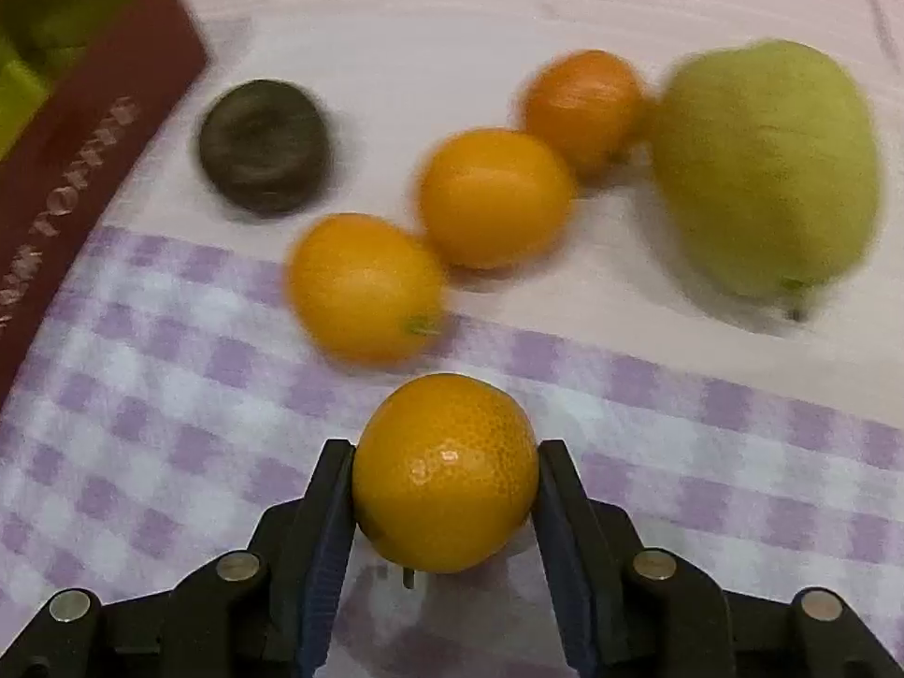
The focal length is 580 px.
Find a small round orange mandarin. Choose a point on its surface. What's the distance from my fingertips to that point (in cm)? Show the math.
Where the fingertips would meet: pixel (447, 470), depth ≈ 12.9 cm
Small round orange mandarin: pixel (446, 473), depth ≈ 9.8 cm
Ahead = object depth - fingertip depth = 9.8 - 12.9 = -3.1 cm
Right of the fingertips ≈ 0.0 cm
Down from the fingertips ≈ -0.8 cm
Distance = √(ahead² + right² + down²) = √((-3.1)² + 0.0² + (-0.8)²) = 3.2 cm
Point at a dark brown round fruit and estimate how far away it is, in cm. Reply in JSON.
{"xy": [265, 149], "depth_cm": 15.8}
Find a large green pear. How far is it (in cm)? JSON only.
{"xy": [770, 166], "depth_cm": 10.4}
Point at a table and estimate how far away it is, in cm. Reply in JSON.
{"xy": [821, 498], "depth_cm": 11.8}
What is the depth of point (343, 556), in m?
0.10
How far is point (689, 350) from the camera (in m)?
0.14
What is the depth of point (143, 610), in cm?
7.0
